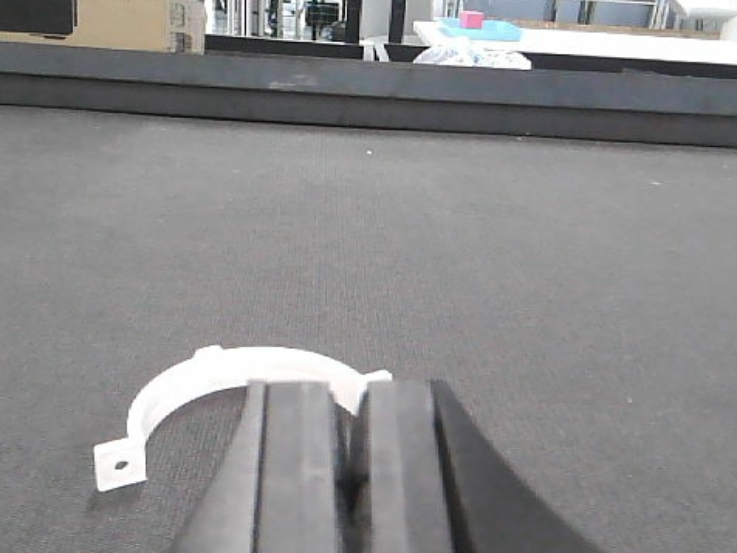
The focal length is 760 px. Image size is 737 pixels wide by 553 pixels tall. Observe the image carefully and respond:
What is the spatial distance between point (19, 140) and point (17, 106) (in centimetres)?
15.9

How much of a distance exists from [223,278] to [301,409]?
0.440 metres

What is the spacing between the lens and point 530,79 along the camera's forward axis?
3.060ft

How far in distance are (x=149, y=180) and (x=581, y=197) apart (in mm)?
417

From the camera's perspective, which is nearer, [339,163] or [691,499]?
[691,499]

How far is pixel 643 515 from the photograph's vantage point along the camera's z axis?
1.150ft

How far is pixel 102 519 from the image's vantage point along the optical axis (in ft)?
1.032

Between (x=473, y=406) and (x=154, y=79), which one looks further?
(x=154, y=79)

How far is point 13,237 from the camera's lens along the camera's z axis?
57.0 centimetres

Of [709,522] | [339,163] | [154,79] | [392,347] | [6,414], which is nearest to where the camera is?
[709,522]

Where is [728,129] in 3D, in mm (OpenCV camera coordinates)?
(446, -184, 963)

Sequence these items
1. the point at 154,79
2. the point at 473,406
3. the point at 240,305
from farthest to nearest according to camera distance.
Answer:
1. the point at 154,79
2. the point at 240,305
3. the point at 473,406

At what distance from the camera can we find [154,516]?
0.318 meters

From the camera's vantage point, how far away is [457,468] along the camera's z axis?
93mm

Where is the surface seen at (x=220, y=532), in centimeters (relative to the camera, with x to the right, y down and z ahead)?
(-1.6, 2.8, 8.5)

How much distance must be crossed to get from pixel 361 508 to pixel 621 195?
2.385 ft

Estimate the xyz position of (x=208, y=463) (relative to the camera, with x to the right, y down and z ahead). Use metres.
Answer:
(-0.072, 0.084, 0.350)

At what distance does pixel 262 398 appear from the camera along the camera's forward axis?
10.8 cm

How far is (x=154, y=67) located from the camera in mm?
905

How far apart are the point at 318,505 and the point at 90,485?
0.905ft

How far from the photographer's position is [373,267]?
570 mm

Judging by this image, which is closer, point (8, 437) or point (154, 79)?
point (8, 437)
